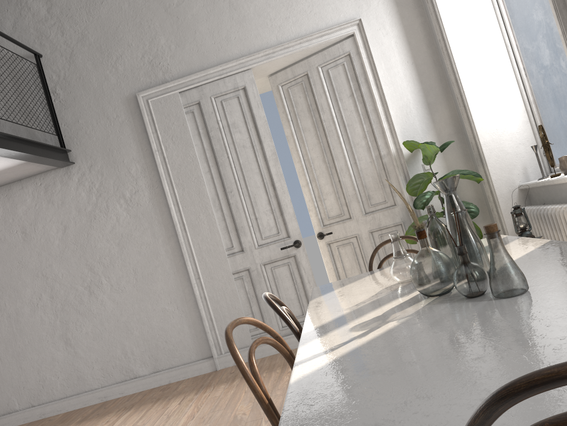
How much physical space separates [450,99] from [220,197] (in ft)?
8.07

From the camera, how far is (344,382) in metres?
1.11

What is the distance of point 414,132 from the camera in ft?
15.7

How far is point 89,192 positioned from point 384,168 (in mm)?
3045

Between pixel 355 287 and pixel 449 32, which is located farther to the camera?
pixel 449 32

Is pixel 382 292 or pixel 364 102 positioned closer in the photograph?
pixel 382 292

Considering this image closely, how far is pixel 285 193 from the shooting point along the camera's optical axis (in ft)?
16.2

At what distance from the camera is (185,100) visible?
5035 millimetres

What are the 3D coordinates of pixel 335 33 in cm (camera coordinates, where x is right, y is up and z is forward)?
(52, 182, 486)

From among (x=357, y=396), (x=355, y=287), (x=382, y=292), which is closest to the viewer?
(x=357, y=396)

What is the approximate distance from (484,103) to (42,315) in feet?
15.9

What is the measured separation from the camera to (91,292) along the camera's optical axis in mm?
5110

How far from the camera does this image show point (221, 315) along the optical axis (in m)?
4.98

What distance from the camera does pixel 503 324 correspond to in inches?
46.6

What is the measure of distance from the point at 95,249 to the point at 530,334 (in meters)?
4.75

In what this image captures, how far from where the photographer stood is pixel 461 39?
4.40 m

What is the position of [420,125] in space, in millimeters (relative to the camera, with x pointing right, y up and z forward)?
(1337, 898, 4792)

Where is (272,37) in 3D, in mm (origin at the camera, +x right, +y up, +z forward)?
(-114, 1802, 4930)

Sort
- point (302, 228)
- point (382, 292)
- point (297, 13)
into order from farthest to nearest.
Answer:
point (302, 228) > point (297, 13) > point (382, 292)

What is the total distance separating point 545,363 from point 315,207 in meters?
4.39

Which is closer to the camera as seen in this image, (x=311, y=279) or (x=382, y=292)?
(x=382, y=292)

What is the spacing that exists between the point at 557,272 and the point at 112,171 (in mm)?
4469

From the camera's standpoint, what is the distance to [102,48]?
16.7 feet
